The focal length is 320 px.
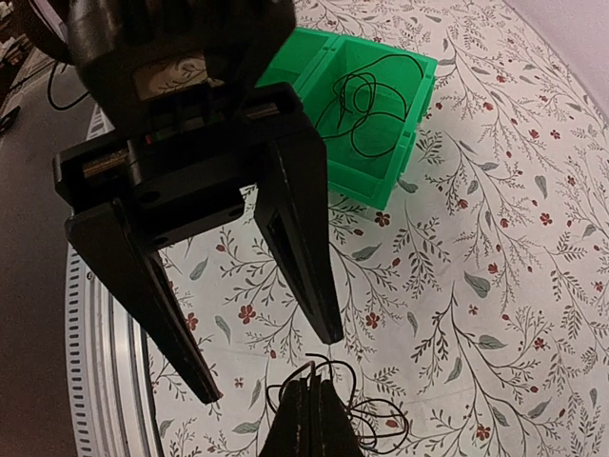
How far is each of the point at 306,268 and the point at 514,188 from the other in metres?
0.326

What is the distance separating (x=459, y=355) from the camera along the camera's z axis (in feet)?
0.883

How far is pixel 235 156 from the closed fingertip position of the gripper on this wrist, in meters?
0.082

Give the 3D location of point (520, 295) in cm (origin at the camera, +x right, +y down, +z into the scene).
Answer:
(22.2, 7.2, 28.0)

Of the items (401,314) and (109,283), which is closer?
(109,283)

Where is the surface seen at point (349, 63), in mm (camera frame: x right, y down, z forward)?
(55, -203, 367)

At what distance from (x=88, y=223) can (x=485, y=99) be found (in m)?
0.466

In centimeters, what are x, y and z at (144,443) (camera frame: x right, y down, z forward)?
(-17.4, 23.4, 26.5)

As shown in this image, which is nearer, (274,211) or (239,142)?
(239,142)

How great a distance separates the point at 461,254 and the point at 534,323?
0.110 meters

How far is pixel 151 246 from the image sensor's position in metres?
0.134

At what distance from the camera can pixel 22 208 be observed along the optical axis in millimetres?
417

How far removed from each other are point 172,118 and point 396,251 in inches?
10.46

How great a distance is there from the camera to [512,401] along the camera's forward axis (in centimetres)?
24.2

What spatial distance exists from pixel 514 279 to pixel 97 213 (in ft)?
1.153

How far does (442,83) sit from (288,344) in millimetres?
389

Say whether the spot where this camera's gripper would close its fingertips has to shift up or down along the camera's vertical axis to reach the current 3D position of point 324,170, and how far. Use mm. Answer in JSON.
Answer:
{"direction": "up", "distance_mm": 72}

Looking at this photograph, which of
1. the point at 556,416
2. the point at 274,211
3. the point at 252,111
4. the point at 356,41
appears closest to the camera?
the point at 252,111

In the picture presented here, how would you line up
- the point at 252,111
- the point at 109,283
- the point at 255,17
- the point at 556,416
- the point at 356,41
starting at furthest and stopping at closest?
the point at 356,41 > the point at 556,416 > the point at 252,111 > the point at 109,283 > the point at 255,17

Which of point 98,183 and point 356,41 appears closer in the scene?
point 98,183

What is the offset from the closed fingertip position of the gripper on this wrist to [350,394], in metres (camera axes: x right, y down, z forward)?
(0.040, 0.103, 0.177)

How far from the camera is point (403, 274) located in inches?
12.09

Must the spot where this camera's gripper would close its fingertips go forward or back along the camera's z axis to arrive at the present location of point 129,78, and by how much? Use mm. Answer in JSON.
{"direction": "back", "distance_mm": 41}

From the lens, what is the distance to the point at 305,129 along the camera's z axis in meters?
0.114

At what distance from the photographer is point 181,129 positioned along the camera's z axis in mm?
102

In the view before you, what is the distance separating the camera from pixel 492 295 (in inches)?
11.25

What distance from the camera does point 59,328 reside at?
326 millimetres
